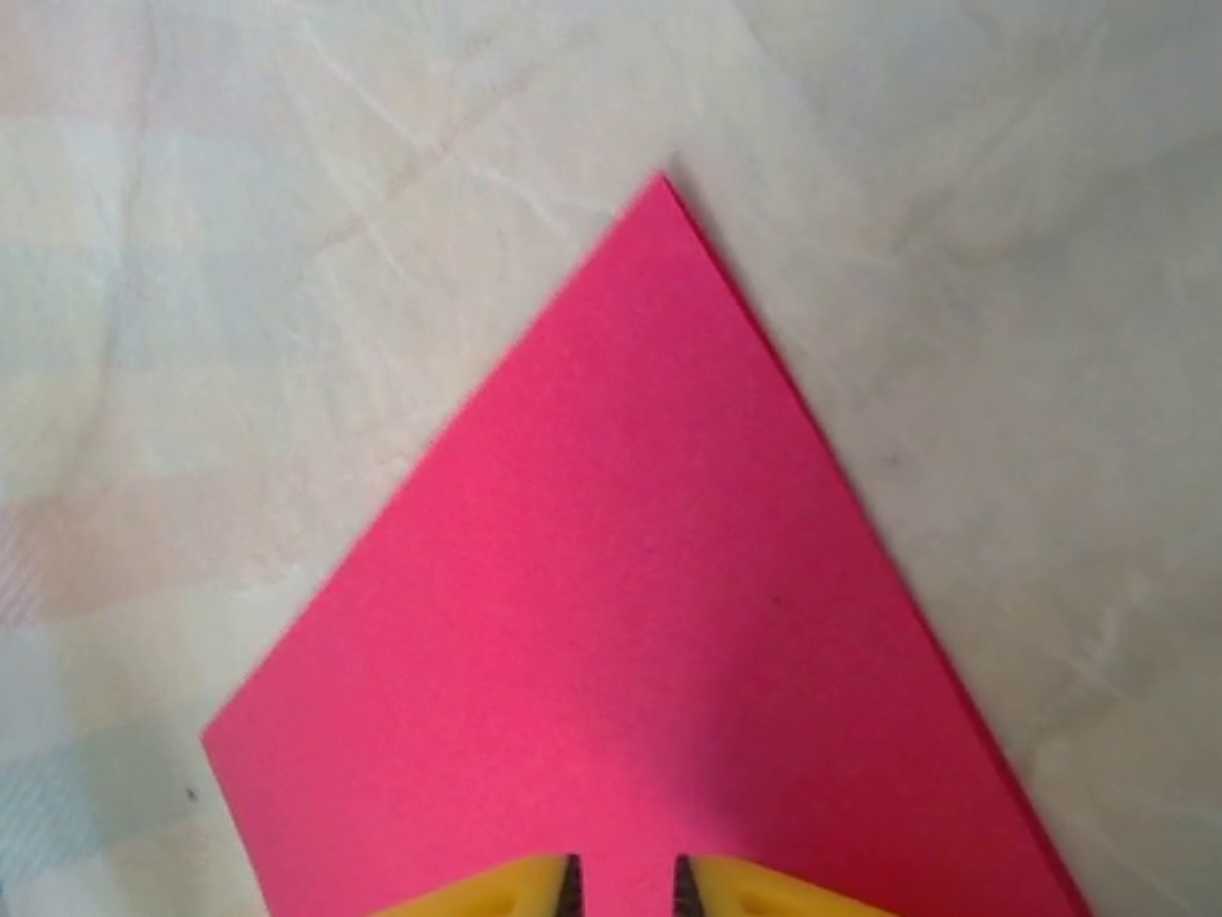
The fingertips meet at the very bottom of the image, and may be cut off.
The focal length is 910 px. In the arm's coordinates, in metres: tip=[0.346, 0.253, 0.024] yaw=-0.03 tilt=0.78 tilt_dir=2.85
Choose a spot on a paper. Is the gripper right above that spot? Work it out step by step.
Paper: pixel (621, 637)
Spot straight below the gripper: (713, 845)
Offset right in the picture: about -0.014 m
Offset up in the picture: about 0.022 m
Picture right, in the arm's axes = (cos(yaw), sin(yaw)) = (cos(-0.03), sin(-0.03)) = (1.000, -0.030)
Picture up, in the arm's axes = (-sin(yaw), cos(yaw)) = (0.030, 1.000)
Move = offset right * picture right + offset up * picture up = -0.014 * (1.000, -0.030) + 0.022 * (0.030, 1.000) = (-0.013, 0.022) m
Target = tip + move = (0.346, 0.253) + (-0.013, 0.022) = (0.333, 0.275) m
Distance to move = sqrt((-0.013)^2 + 0.022^2) = 0.026 m
Lined up (within 0.02 m)? 0.026 >= 0.02, so no
